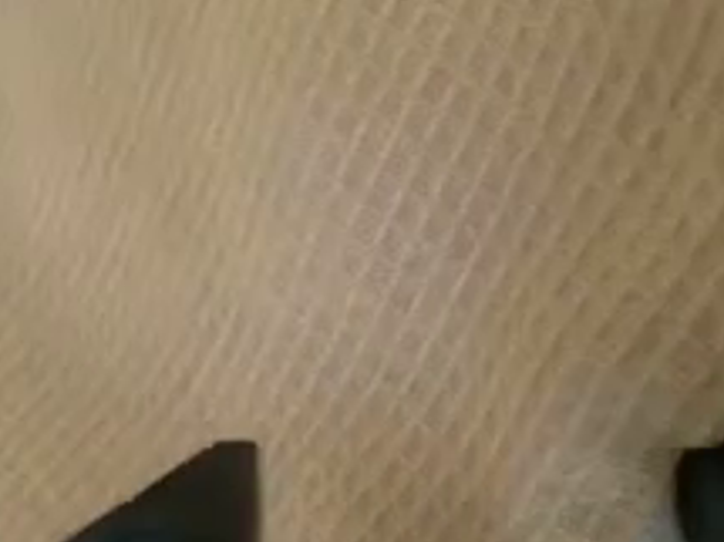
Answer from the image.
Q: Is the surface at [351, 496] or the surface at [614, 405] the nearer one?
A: surface at [614, 405]
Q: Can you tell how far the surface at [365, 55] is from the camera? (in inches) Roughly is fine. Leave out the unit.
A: 5
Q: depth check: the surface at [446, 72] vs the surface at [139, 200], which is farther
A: surface at [139, 200]
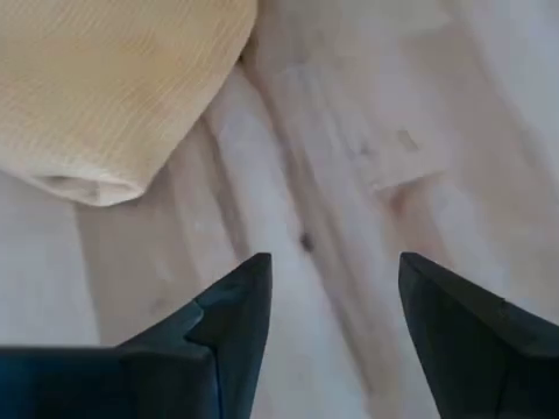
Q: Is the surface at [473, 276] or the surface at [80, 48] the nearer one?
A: surface at [473, 276]
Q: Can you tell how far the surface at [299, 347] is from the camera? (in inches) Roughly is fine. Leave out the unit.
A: 6
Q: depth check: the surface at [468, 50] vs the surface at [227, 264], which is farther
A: surface at [468, 50]
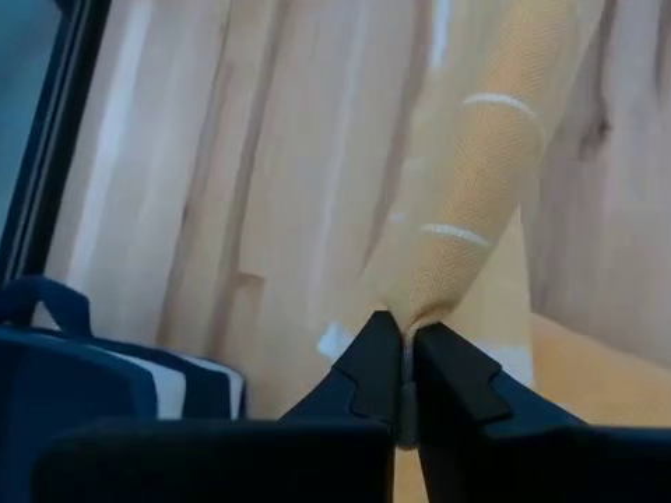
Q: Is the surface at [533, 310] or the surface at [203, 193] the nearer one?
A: surface at [533, 310]
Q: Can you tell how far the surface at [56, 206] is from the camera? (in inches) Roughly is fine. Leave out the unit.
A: 17
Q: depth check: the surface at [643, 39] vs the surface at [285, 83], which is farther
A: surface at [285, 83]
